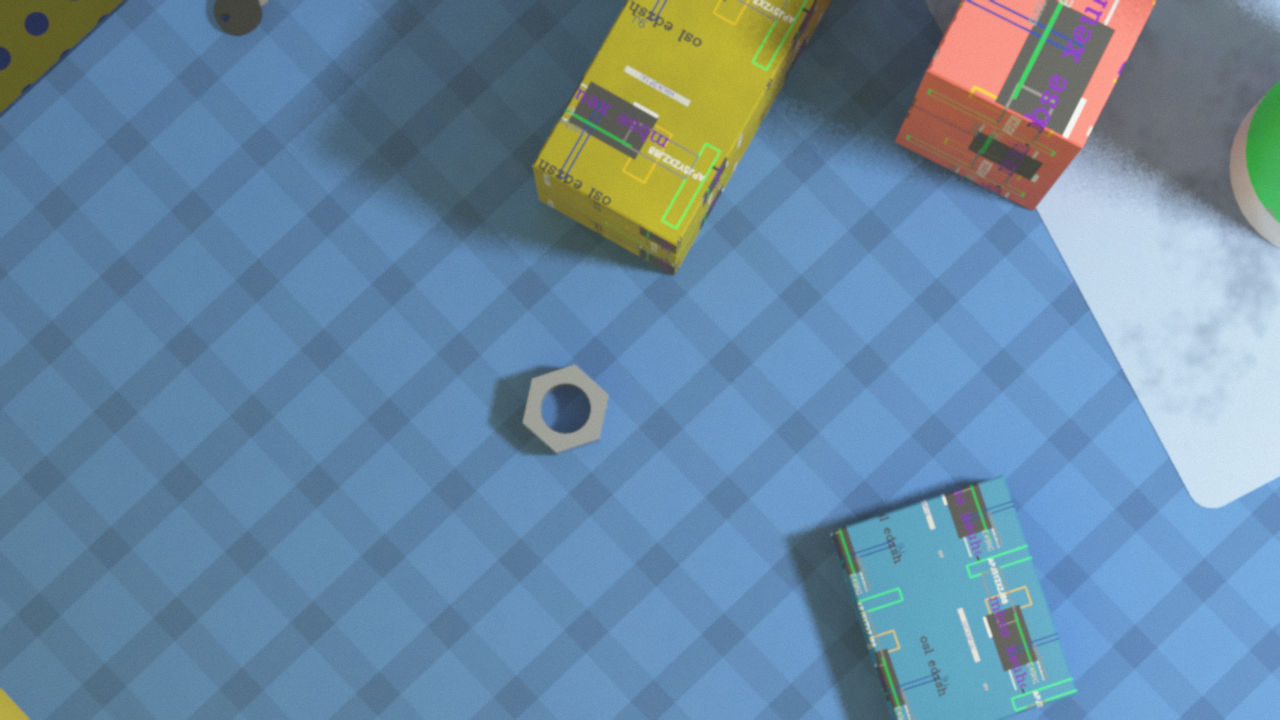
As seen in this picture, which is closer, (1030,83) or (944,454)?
(1030,83)

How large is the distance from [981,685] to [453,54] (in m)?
0.342

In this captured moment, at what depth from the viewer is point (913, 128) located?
4.803 feet

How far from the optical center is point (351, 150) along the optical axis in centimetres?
151.2

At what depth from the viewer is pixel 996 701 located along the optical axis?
1462mm

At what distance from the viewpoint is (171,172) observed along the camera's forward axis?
1.512 m

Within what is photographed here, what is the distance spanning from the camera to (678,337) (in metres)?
1.505

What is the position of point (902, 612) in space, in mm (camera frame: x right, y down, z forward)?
(106, 102, 1466)

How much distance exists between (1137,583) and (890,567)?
0.108 m

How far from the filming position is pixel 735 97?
141.7cm

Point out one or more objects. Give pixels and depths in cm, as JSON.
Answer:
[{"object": "box", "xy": [954, 608], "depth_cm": 146.6}]

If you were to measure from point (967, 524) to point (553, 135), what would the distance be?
0.767ft

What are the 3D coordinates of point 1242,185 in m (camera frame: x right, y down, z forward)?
(0.248, -0.072, 1.489)

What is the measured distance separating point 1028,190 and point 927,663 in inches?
7.73

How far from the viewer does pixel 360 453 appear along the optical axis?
1500 mm

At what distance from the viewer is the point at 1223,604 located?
149.4cm

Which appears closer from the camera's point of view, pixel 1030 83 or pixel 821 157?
pixel 1030 83
